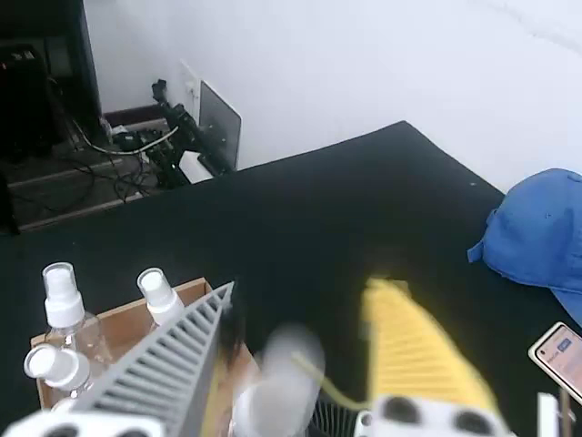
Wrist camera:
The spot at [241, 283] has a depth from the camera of 505 mm.
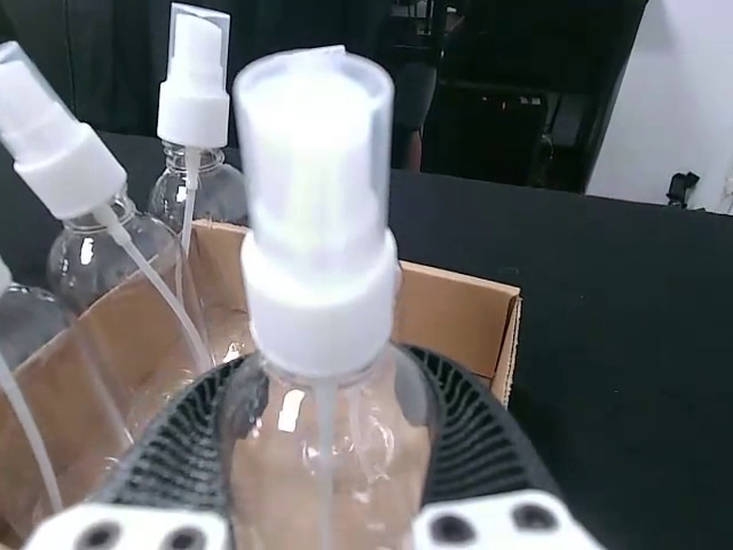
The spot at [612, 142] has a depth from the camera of 1659 mm.
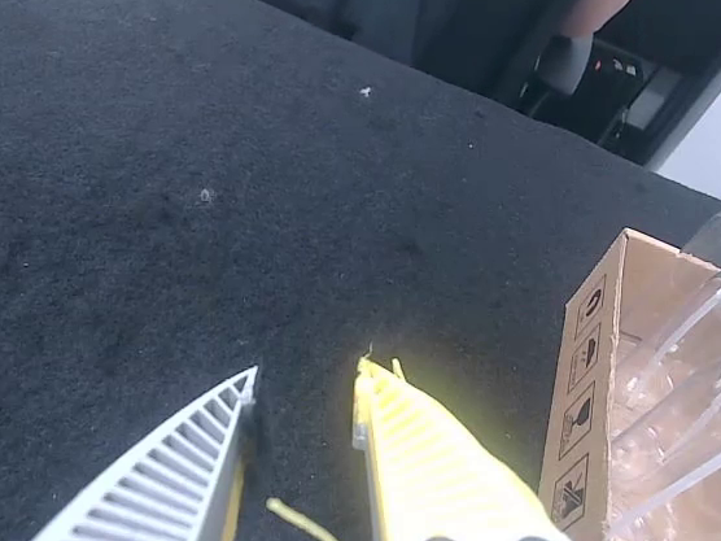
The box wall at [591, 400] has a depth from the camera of 222 mm.
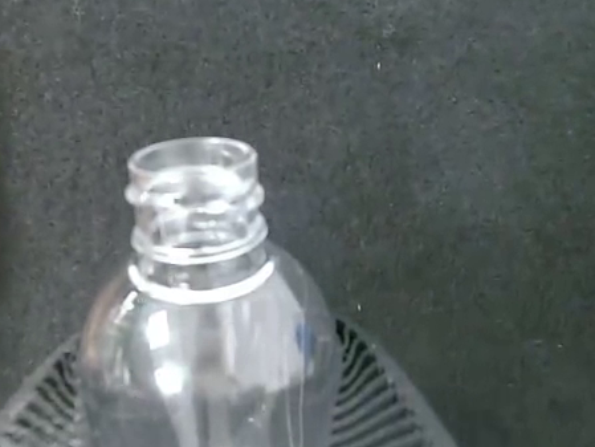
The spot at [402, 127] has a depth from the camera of 188 mm.
